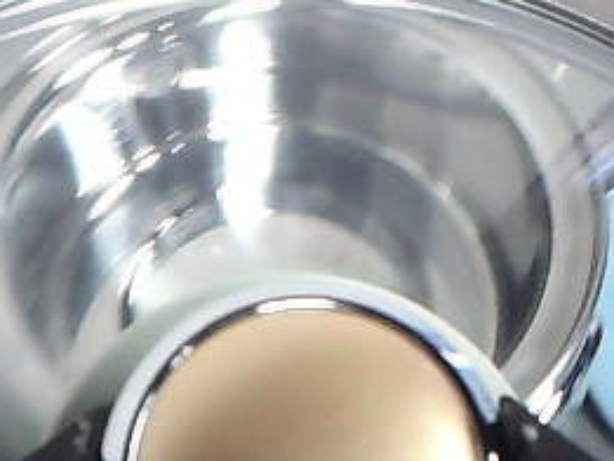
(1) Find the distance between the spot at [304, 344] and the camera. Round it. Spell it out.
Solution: Eleven centimetres
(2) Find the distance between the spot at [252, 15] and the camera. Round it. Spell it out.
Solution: Twenty centimetres
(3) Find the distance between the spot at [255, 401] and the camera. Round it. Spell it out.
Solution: Eleven centimetres
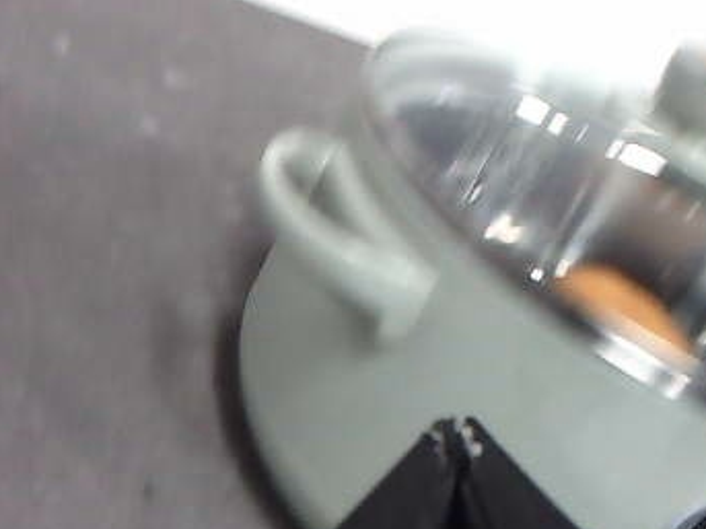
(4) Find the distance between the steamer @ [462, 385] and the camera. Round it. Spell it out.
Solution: Twenty-six centimetres
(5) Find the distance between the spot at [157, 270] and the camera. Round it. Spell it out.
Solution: Forty-three centimetres
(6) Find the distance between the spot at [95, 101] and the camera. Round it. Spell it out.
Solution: Fifty-four centimetres
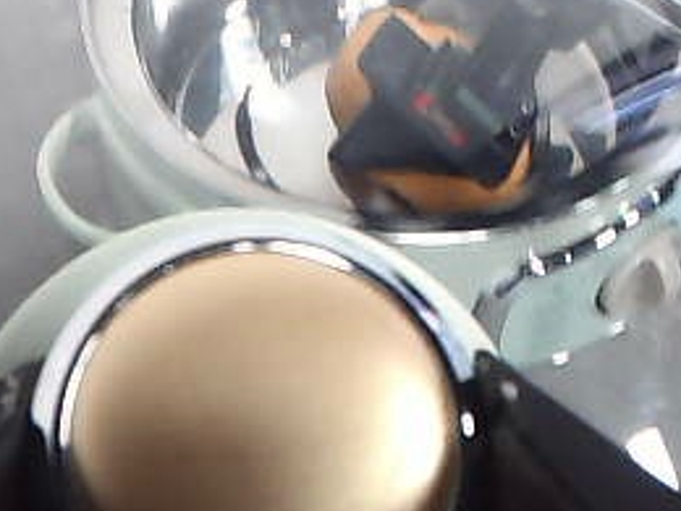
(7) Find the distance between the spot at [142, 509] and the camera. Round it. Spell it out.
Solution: Ten centimetres
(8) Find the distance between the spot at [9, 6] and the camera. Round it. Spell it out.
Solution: Sixty centimetres
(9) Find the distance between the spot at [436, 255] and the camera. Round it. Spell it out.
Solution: Thirty-seven centimetres
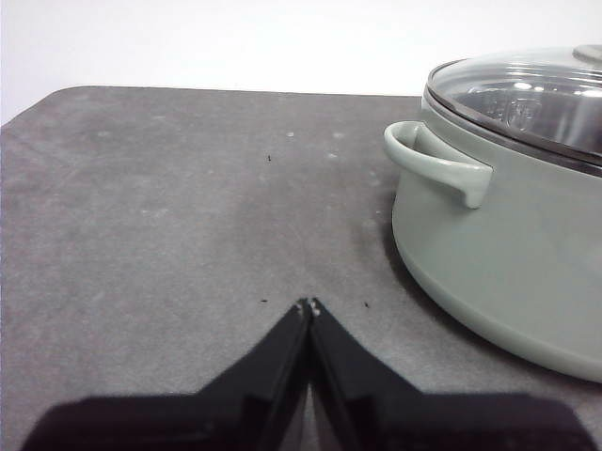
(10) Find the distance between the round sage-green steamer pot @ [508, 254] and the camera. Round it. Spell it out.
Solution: Twenty-two centimetres
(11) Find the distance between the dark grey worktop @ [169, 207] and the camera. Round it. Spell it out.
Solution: Forty centimetres
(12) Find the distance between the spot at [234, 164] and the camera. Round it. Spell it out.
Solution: Forty-nine centimetres
